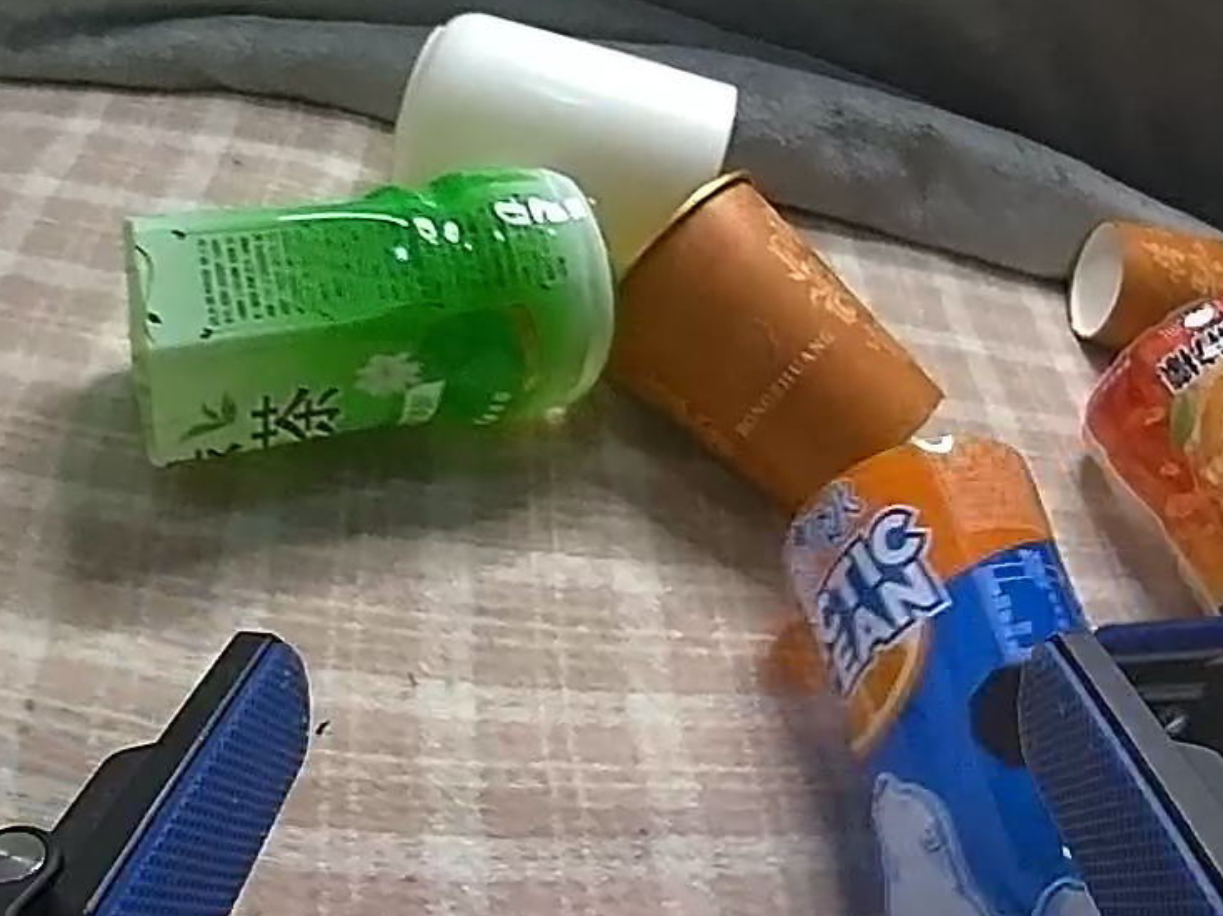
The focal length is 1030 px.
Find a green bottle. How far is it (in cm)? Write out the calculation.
Position in the image: (457, 298)
Edge pixels: (358, 198), (384, 426)
Size in the image = sqrt((384 - 358)**2 + (426 - 198)**2) = 229 px
True size ~ 5.3 cm
Distance from the camera = focal length * true size / size in the image = 1030 * 5.3 / 229 = 23.8 cm
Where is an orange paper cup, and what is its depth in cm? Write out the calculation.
Position in the image: (745, 335)
Edge pixels: (683, 427), (840, 280)
Size in the image = sqrt((840 - 683)**2 + (427 - 280)**2) = 215 px
True size ~ 5.6 cm
Distance from the camera = focal length * true size / size in the image = 1030 * 5.6 / 215 = 26.8 cm
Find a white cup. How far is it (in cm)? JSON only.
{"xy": [495, 95], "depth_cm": 28.3}
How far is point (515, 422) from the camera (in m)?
0.278
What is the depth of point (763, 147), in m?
0.382
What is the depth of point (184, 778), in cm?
8.4
